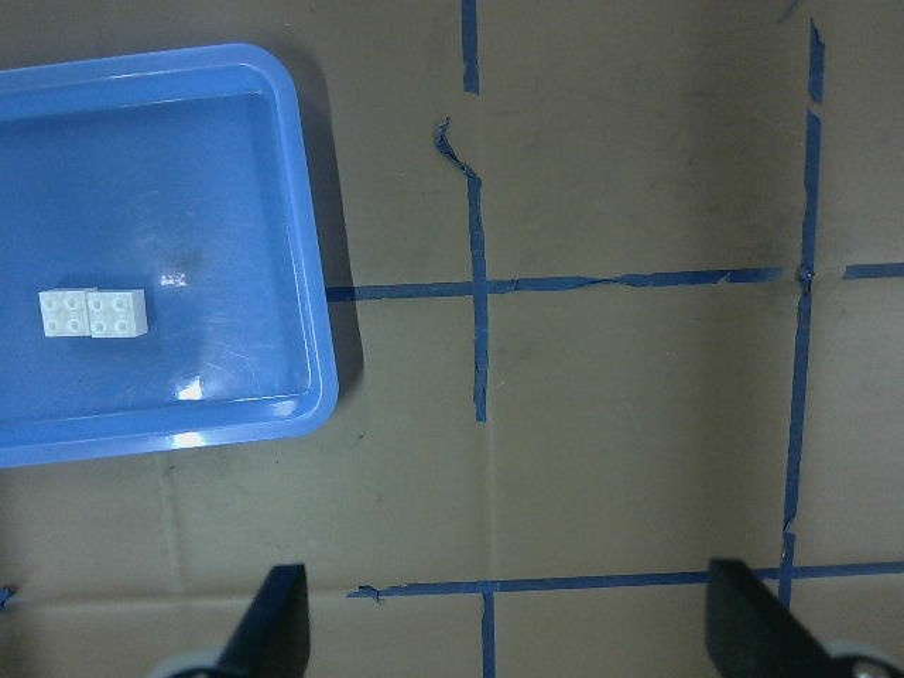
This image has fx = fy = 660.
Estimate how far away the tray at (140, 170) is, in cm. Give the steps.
Real size ≈ 26.5 cm
Edges: (129, 56), (171, 449)
Size in the image = √((171 − 129)² + (449 − 56)²) = 395 px
Distance from the camera = focal length × real size ÷ size in the image = 660 × 26.5 ÷ 395 = 44.3 cm
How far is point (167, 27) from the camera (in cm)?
44.4
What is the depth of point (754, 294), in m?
0.480
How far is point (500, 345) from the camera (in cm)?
48.6
